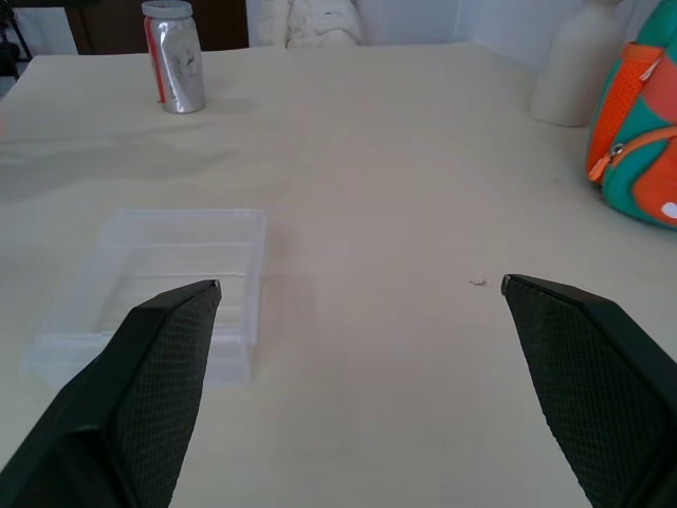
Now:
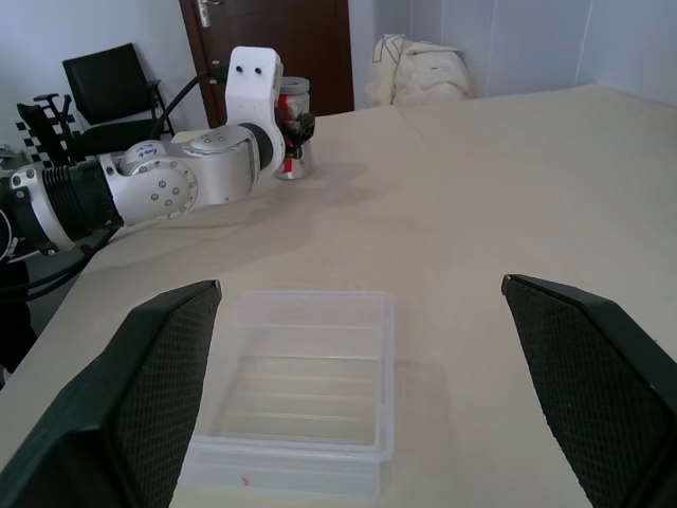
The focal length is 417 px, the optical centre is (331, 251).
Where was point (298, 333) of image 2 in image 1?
[175, 252]
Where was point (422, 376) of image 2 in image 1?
[292, 283]
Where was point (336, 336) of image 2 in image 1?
[213, 252]
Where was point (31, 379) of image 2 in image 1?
out of view
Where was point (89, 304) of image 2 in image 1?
out of view
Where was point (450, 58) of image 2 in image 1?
[344, 4]
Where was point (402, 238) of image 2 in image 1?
[283, 168]
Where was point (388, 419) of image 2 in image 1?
[259, 318]
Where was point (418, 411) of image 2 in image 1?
[286, 311]
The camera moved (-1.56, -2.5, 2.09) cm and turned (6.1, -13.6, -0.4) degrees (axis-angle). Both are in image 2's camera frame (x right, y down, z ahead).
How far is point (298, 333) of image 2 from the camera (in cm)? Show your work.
In image 1: (175, 252)
Lens distortion: small
With the camera's turn undone = (175, 252) rotated by (-6.1, 13.6, 0.4) degrees = (280, 295)
Disparity in y = 295 − 333 = -38 px
Pixels from centre = 295 − 251 = 44 px
Depth = (focal length × move down − pixels from centre × move ahead) / disparity = (417 × (-2.5) − 44 × 2.09) / (-38) = (-1042.5 − 91.96) / (-38) = -1134.46 / (-38) = 29.9 cm
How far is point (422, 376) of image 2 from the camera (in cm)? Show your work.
In image 1: (292, 283)
Lens distortion: small
With the camera's turn undone = (292, 283) rotated by (-6.1, 13.6, 0.4) degrees = (391, 329)
Disparity in y = 329 − 376 = -47 px
Pixels from centre = 329 − 251 = 78 px
Depth = (focal length × move down − pixels from centre × move ahead) / disparity = (417 × (-2.5) − 78 × 2.09) / (-47) = (-1042.5 − 163.02) / (-47) = -1205.52 / (-47) = 25.6 cm
